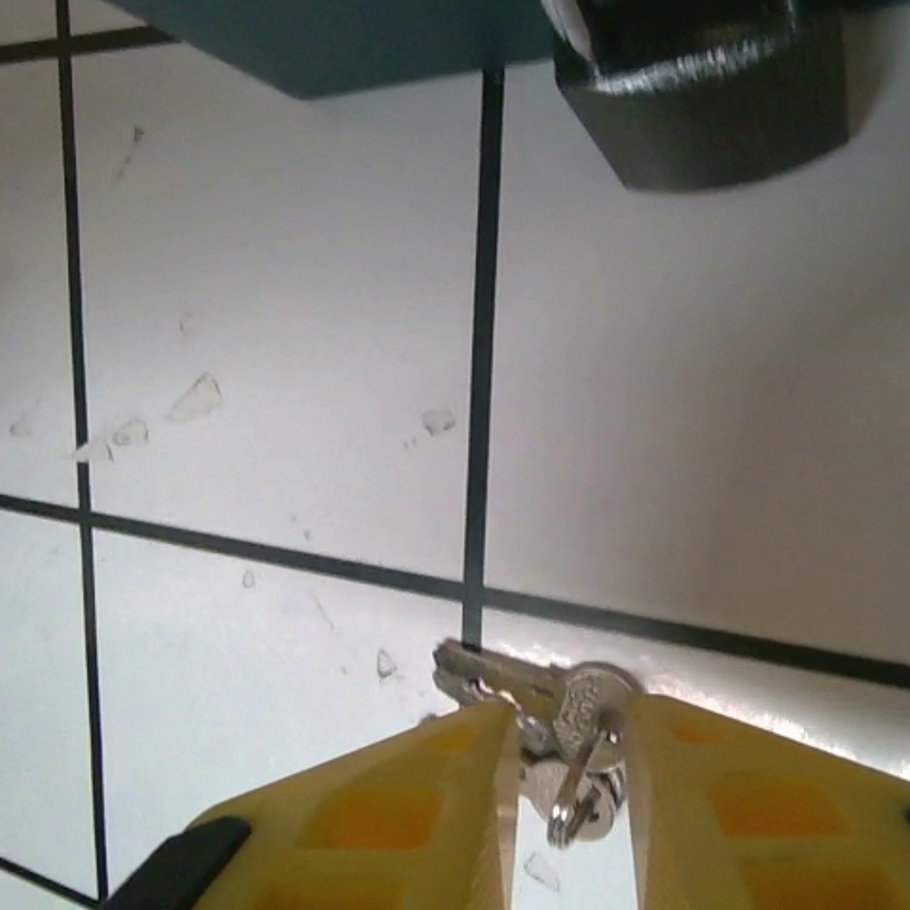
Ignoring left-right and up-down, how far ahead of the fingers along the tool axis is the key at (564, 717) (cm)? Number only. 2.6
